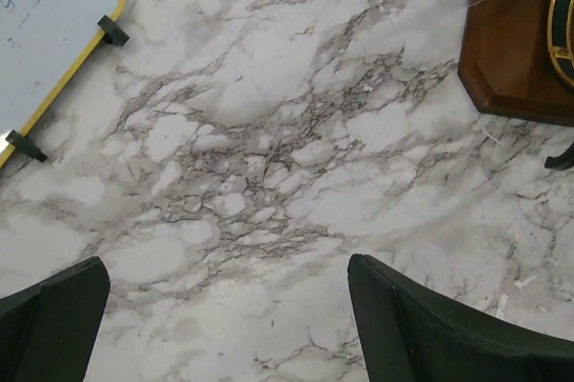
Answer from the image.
the whiteboard at x=1, y=25 distance from fingertips (inches) = 15.2
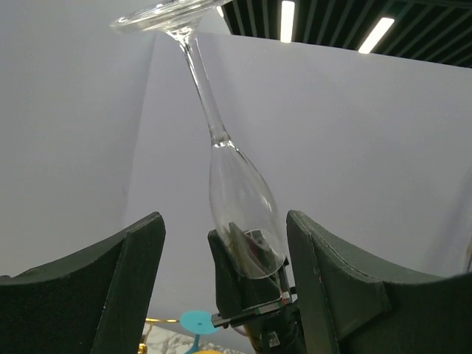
the stem at x=215, y=117 distance from fingertips (inches) = 2.7
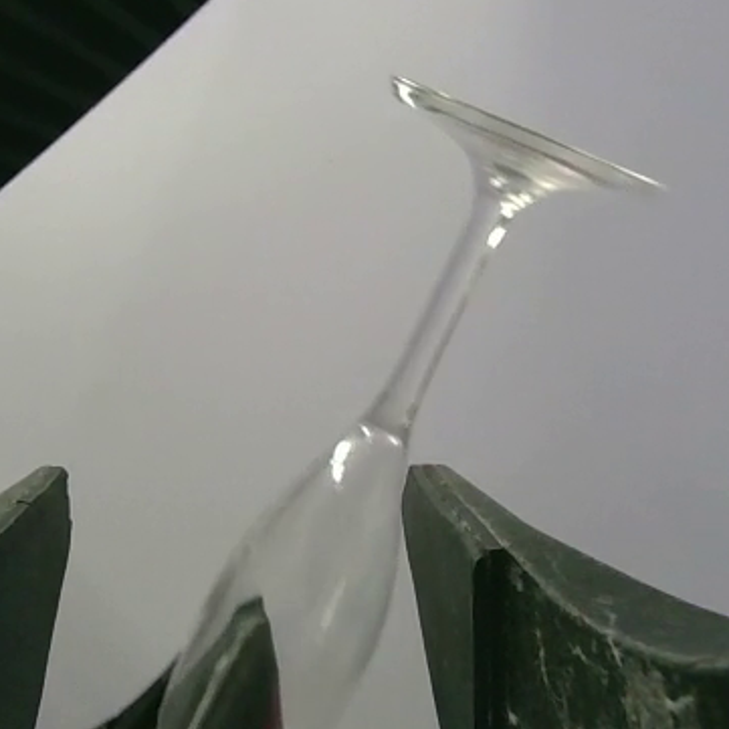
the stem at x=417, y=362 distance from fingertips (inches) = 16.6
